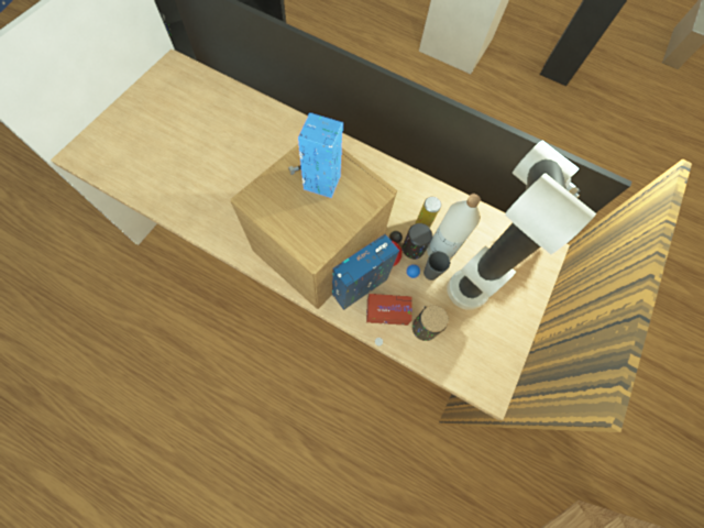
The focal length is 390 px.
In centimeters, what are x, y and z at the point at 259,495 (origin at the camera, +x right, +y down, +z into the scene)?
(-36.5, 90.9, 152.3)

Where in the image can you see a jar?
(430,322)

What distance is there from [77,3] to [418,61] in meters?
1.873

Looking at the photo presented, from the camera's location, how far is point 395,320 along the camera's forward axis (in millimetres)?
1094

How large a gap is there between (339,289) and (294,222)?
0.228 metres

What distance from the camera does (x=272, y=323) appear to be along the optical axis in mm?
1779

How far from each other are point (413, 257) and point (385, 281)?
0.376 feet

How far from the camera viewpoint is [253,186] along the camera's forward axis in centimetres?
94.8

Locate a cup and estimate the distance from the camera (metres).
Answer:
[438, 264], 1.185 metres

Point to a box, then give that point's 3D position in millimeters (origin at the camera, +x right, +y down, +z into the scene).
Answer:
(363, 272), at (28, 20, 956)

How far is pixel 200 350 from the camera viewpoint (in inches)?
67.63

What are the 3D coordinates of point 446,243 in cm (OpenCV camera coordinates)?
(26.6, -5.8, 109.9)

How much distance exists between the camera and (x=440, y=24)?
2267 mm

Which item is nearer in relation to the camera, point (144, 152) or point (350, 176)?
point (350, 176)

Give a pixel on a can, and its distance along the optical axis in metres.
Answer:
(429, 211), 1.142 metres

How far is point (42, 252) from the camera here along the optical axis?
6.060 ft

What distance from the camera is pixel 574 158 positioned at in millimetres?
1135

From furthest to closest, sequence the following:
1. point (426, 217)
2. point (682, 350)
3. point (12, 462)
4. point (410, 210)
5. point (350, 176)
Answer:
point (682, 350) → point (12, 462) → point (410, 210) → point (426, 217) → point (350, 176)

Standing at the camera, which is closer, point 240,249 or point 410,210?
point 240,249

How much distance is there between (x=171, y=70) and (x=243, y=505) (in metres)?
1.683

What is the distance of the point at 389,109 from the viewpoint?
1.335 metres
